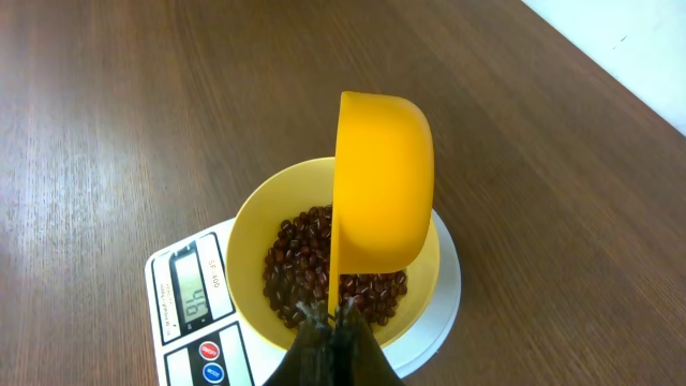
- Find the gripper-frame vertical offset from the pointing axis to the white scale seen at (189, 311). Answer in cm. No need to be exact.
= down 11
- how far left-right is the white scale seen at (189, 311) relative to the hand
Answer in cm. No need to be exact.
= left 11
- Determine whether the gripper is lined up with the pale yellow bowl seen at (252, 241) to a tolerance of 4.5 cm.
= no
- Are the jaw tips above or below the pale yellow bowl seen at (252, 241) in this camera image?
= below
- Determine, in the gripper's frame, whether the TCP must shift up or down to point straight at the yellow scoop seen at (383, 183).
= up
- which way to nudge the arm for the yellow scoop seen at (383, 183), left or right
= right
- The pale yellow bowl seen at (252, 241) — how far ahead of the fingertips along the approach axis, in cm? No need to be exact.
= 11
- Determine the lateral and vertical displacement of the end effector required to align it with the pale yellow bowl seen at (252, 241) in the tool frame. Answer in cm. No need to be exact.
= left 5 / down 5
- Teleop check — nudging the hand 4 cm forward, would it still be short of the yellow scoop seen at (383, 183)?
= no
